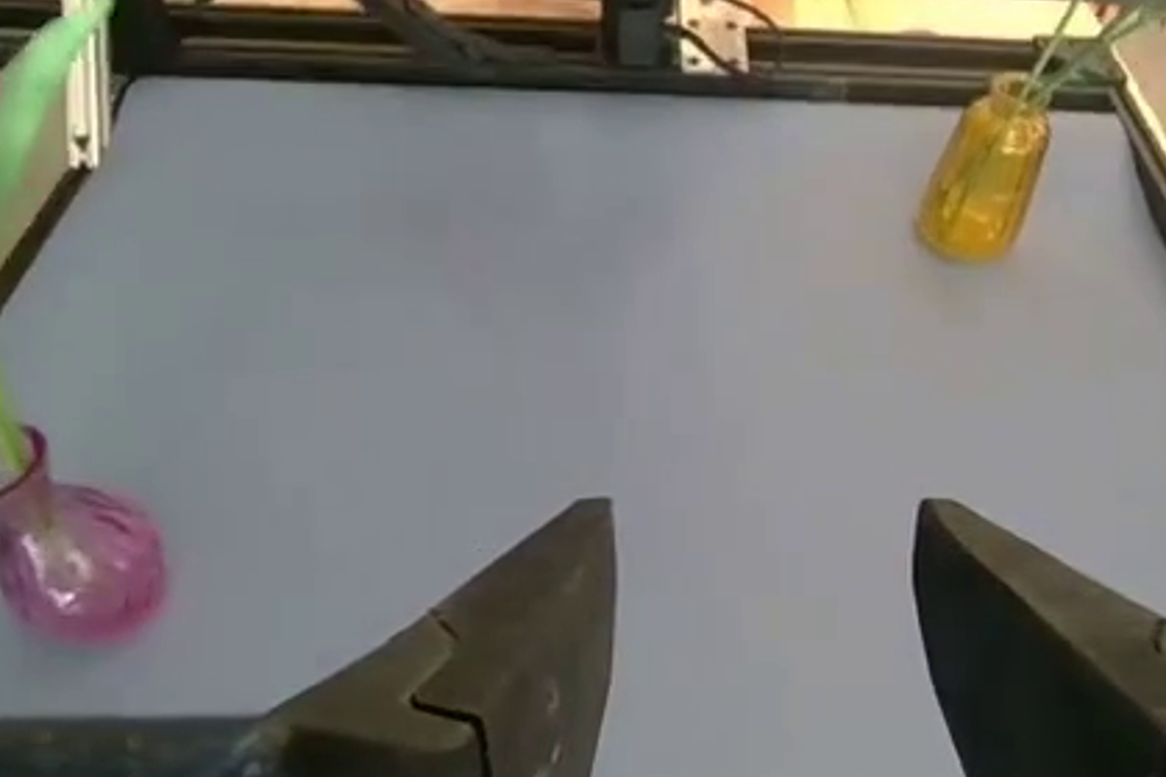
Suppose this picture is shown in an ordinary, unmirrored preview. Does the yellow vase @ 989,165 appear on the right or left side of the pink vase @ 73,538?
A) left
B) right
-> B) right
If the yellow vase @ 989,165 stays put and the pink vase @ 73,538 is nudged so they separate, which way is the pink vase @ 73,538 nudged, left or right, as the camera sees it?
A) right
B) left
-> B) left
